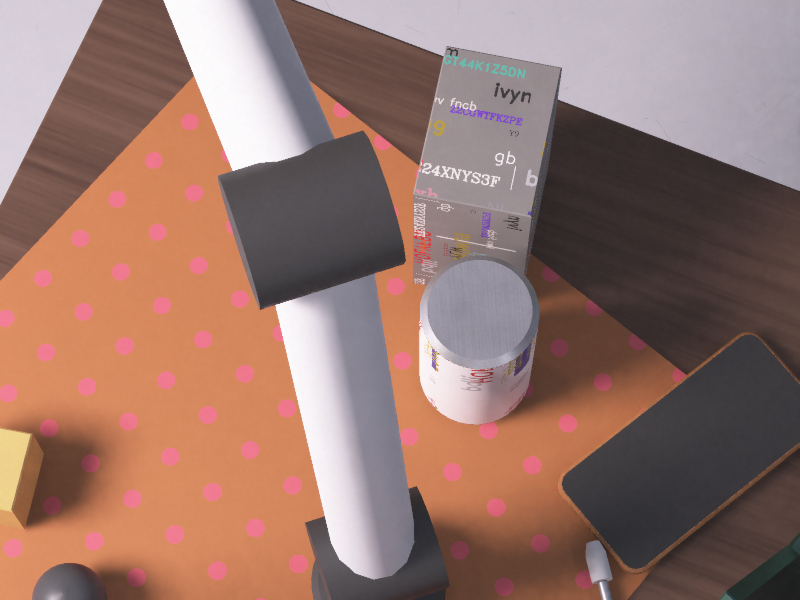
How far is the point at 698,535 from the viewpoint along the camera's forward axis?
1416 mm

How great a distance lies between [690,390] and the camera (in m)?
1.433

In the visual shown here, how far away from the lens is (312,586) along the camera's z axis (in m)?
1.374

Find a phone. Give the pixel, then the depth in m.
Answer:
[687,454], 1.421 m

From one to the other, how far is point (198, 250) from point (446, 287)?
203mm

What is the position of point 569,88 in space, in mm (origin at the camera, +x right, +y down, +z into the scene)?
(162, -202, 2313)

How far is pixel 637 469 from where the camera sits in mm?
1418

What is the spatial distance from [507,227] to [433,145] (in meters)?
0.062

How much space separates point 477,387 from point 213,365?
18.0 centimetres

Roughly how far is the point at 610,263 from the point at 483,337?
171mm

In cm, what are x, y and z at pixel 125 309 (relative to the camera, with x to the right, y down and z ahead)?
(-16.6, 0.6, 146.0)

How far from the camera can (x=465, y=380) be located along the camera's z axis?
134.8 centimetres

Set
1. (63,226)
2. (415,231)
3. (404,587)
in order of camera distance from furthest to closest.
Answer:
(63,226) → (415,231) → (404,587)

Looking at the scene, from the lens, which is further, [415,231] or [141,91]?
[141,91]

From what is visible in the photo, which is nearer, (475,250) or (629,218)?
(475,250)

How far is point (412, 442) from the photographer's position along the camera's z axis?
1.433 metres

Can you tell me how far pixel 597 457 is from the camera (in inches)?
55.94

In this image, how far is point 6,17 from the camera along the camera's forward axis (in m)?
2.340
